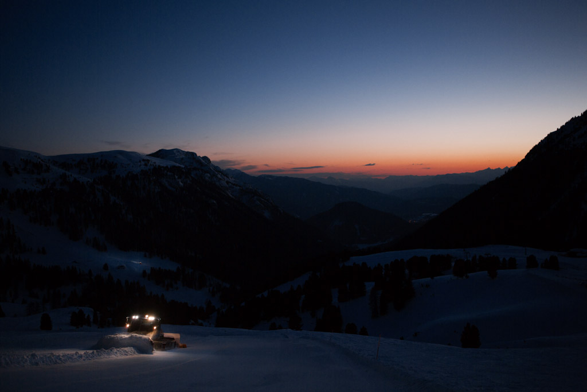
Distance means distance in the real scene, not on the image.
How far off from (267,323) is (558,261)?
61.0m

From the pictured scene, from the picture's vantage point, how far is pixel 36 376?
871 centimetres

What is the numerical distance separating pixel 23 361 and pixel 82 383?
4.91 metres

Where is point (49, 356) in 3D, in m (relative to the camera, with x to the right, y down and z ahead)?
(-10.67, 6.98, 12.05)

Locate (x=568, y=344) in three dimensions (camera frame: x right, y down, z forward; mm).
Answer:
(15586, 8419, 15656)

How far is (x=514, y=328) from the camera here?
2862 centimetres

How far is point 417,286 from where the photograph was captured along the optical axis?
54.2 m

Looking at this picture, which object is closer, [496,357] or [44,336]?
[496,357]

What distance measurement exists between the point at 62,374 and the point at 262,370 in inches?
267

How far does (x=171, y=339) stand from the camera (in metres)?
20.3

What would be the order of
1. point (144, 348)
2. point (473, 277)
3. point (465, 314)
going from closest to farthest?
point (144, 348) < point (465, 314) < point (473, 277)

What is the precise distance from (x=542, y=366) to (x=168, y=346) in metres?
21.3

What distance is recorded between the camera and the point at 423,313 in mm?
46062

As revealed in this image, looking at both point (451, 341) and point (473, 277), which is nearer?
point (451, 341)

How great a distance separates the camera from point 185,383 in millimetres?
8711

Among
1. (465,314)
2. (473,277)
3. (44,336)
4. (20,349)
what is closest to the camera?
(20,349)

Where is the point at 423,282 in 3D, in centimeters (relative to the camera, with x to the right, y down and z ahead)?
(2600, 1722, 5528)

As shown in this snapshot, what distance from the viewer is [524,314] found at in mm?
29906

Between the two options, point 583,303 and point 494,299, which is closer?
point 583,303

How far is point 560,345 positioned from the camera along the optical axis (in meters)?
15.7

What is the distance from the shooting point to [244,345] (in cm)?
2069

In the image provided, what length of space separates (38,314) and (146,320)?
65.0 metres

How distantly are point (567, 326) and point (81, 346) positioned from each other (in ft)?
146
